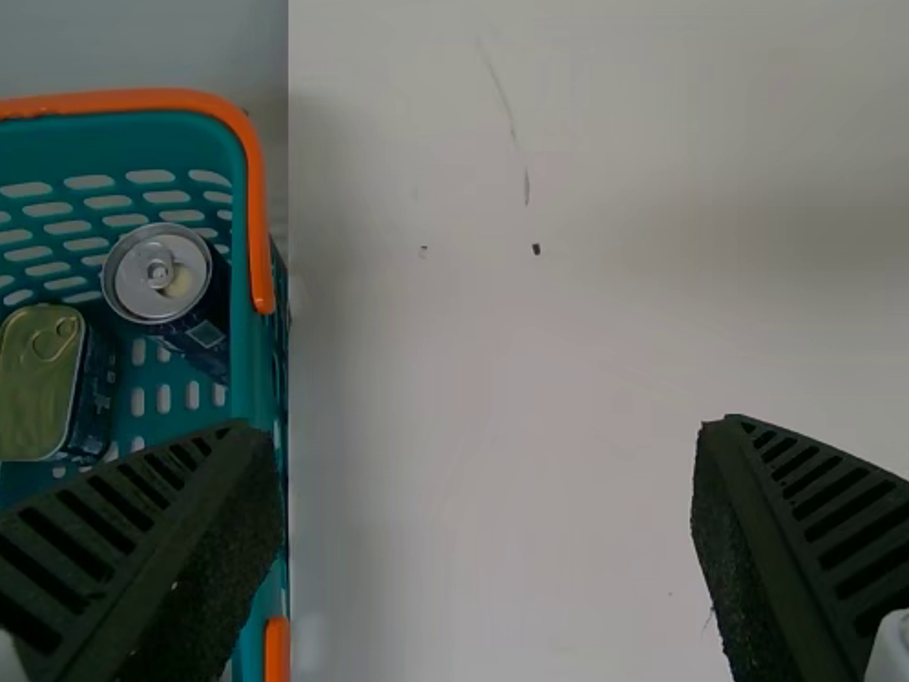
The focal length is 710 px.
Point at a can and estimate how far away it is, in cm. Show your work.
Pixel: (163, 276)
Opposite edges: (153, 340), (214, 249)
Size in the image = sqrt((214 - 153)^2 + (340 - 249)^2) = 110 px
Actual size: about 5.5 cm
Depth = focal length * actual size / size in the image = 710 * 5.5 / 110 = 35.5 cm
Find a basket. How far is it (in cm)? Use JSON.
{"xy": [53, 174], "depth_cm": 37.3}
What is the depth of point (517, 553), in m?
0.328
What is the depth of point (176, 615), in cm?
8.2
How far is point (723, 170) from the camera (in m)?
0.383
